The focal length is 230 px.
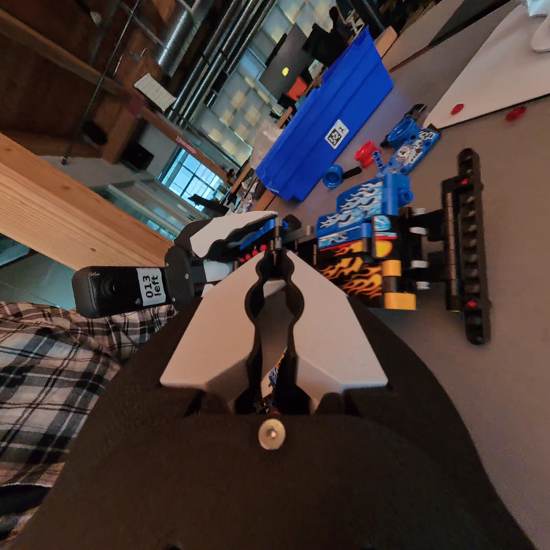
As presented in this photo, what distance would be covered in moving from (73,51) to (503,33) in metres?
4.824

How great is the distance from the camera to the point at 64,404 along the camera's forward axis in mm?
252

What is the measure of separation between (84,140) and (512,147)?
19.107ft

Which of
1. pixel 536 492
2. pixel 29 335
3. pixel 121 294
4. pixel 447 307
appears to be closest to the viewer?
pixel 536 492

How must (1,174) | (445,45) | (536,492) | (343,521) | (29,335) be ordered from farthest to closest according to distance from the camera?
(1,174)
(445,45)
(29,335)
(536,492)
(343,521)

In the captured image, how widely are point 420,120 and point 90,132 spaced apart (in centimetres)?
562.7

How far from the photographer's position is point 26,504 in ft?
0.638

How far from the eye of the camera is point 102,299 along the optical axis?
19.4 centimetres

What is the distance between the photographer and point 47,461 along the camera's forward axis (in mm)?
223

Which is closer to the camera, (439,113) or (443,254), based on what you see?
(443,254)

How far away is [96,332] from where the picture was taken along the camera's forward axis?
0.354 meters

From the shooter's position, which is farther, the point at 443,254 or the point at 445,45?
the point at 445,45

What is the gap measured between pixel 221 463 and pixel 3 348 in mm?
373

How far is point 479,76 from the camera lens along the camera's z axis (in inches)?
9.16

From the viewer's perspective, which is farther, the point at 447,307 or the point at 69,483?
the point at 447,307

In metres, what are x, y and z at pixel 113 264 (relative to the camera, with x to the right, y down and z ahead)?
(-0.478, -0.031, 0.681)

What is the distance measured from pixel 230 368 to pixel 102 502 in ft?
0.112

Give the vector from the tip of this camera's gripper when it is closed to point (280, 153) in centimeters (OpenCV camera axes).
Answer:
(1.0, -21.2, 27.7)

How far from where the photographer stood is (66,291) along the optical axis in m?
2.409

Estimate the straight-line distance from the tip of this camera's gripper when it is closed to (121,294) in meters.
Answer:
0.156

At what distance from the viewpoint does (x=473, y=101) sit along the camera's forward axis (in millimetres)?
220

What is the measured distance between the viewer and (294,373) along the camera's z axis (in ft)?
0.249

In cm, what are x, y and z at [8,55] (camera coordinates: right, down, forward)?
(-285.0, -235.3, 247.0)

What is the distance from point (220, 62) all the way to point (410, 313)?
679.5cm

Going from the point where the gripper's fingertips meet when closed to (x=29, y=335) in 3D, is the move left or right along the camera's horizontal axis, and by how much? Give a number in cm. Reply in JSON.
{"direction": "left", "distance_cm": 30.5}

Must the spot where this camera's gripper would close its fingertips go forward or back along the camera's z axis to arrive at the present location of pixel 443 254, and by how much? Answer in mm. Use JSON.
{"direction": "back", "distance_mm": 18}

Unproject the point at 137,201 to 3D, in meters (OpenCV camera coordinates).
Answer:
(-2.560, -1.369, 4.300)
